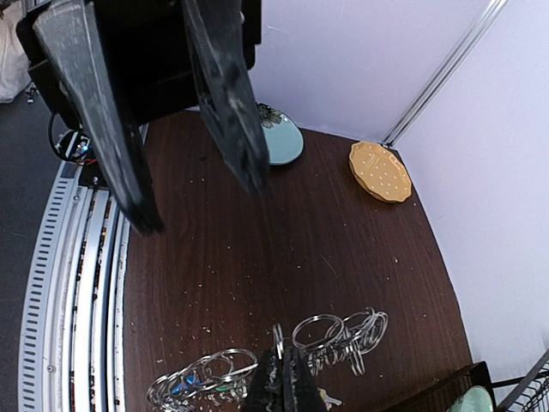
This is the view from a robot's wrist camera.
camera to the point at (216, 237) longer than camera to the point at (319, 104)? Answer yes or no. no
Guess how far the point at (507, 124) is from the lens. 505mm
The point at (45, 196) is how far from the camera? 384mm
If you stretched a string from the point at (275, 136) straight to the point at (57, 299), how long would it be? 542mm
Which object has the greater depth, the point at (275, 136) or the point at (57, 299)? the point at (275, 136)
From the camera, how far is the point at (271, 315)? 432mm
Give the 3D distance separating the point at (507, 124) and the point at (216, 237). 670mm
